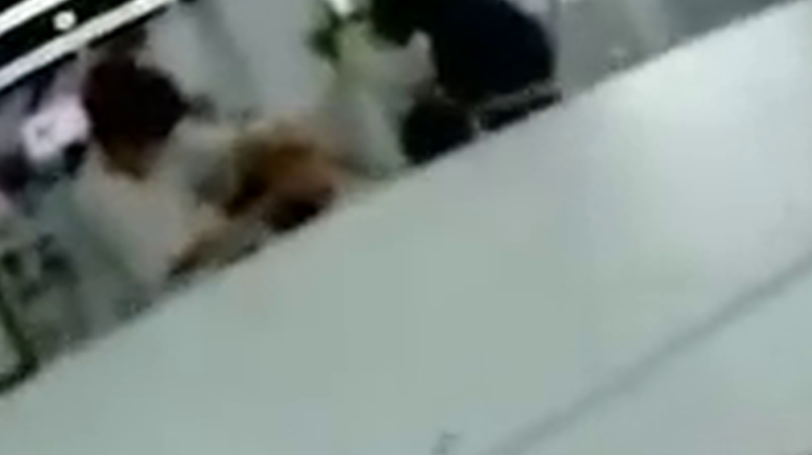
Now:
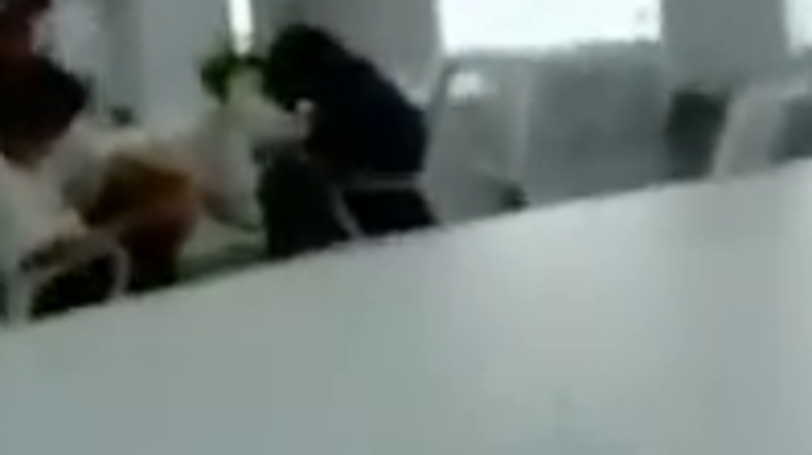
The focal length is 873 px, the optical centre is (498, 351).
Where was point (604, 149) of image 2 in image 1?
[734, 2]
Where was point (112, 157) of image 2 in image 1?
[236, 149]
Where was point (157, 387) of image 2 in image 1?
[280, 330]
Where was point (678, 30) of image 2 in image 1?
out of view
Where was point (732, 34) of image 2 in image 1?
out of view
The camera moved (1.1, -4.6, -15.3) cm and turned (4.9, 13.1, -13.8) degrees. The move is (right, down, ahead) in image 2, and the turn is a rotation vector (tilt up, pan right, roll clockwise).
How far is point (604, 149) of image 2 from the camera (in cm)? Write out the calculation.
In image 1: (734, 2)
Lens distortion: too large to triangulate
Depth by eye ≈ 256.3 cm
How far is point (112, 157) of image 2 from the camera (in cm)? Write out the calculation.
In image 1: (236, 149)
Lens distortion: too large to triangulate
Depth by eye ≈ 222.6 cm
